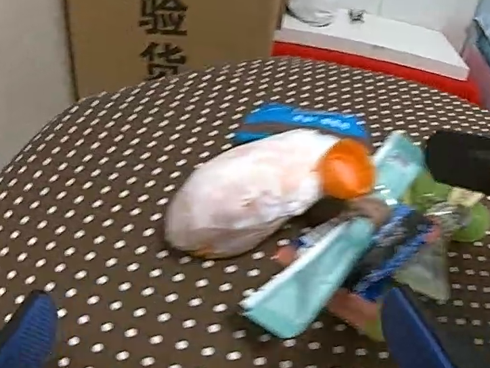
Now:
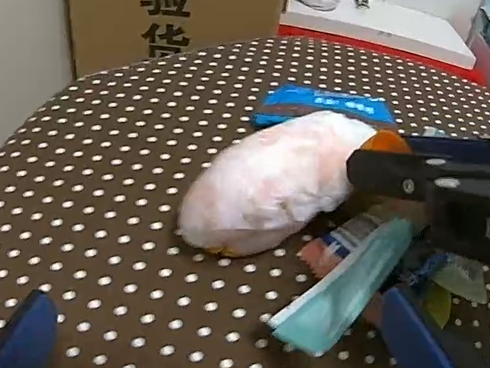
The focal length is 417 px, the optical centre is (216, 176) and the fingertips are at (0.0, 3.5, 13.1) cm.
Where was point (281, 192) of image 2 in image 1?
[247, 195]
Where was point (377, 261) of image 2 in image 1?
[338, 261]
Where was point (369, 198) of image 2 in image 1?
[340, 203]
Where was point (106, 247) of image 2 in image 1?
[104, 251]
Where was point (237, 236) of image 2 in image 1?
[214, 236]
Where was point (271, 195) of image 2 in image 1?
[237, 198]
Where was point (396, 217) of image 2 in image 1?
[357, 220]
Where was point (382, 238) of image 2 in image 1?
[343, 240]
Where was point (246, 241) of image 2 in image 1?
[223, 242]
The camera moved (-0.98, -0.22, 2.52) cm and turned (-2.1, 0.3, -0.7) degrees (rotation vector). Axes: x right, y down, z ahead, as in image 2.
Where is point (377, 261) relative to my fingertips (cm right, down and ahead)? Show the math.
Same point in image 1: (338, 261)
Lens distortion: too large to triangulate
Estimated depth ≈ 15.1 cm
Right of the camera ≈ 6.2 cm
Down from the camera ≈ 3.3 cm
From the fingertips = (right, down, depth) - fingertips = (6.2, 3.3, 15.1) - (0.0, 3.5, 13.1) = (6.2, -0.2, 2.0) cm
Between the fingers? no
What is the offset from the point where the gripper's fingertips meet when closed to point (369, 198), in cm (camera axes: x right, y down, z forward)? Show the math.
Same point in image 1: (340, 203)
Lens distortion: too large to triangulate
Estimated depth ≈ 19.0 cm
Right of the camera ≈ 7.3 cm
Down from the camera ≈ 1.1 cm
From the fingertips = (right, down, depth) - fingertips = (7.3, 1.1, 19.0) - (0.0, 3.5, 13.1) = (7.3, -2.4, 5.9) cm
Between the fingers? no
